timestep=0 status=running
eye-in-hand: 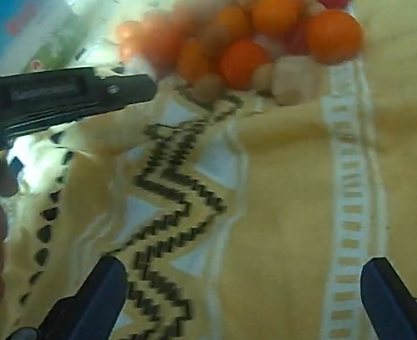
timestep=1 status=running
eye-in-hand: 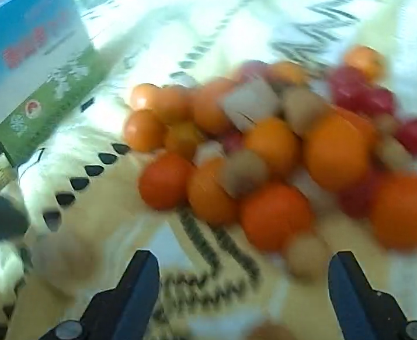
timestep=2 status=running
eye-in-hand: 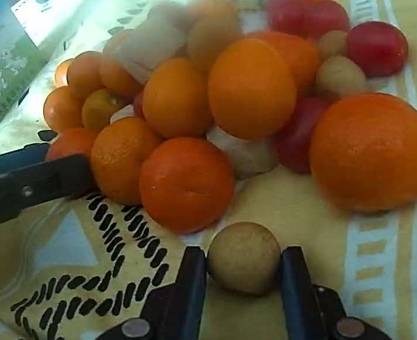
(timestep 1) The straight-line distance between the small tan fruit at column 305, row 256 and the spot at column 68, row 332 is 5.0 inches.
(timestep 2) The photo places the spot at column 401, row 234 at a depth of 3.9 inches.
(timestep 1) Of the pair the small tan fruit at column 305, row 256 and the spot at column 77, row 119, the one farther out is the spot at column 77, row 119.
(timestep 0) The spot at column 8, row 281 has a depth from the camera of 10.0 inches.
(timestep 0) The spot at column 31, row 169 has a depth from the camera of 13.1 inches.
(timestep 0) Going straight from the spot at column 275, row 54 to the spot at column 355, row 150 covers 5.0 inches.
